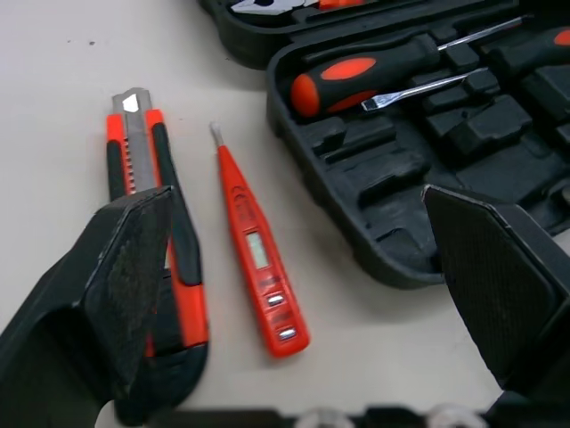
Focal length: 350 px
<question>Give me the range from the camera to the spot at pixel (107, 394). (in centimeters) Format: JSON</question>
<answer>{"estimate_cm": 6.5}</answer>
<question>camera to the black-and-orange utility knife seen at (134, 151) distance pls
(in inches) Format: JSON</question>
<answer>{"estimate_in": 6.7}</answer>
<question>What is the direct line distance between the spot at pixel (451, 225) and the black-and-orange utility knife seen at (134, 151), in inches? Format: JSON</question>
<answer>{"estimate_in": 5.8}</answer>
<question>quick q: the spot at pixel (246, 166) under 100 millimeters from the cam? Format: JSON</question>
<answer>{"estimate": false}</answer>
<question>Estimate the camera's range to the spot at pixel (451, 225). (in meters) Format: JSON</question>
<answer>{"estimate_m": 0.085}</answer>
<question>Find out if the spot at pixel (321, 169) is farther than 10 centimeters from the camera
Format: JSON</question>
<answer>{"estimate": true}</answer>
